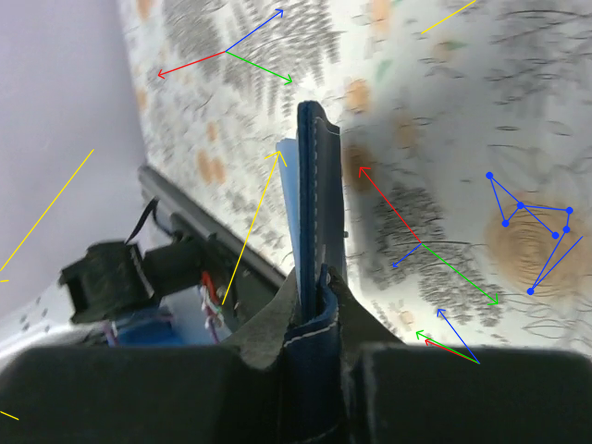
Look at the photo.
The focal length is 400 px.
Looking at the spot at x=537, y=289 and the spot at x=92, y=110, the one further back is the spot at x=92, y=110.
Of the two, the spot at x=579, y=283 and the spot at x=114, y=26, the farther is the spot at x=114, y=26.
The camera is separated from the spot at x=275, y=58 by 273 mm.
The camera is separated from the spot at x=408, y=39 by 178 mm.
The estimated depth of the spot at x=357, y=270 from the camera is 254 mm.
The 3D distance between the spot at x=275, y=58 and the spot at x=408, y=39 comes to 119 mm.
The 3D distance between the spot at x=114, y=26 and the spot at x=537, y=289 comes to 720 mm.
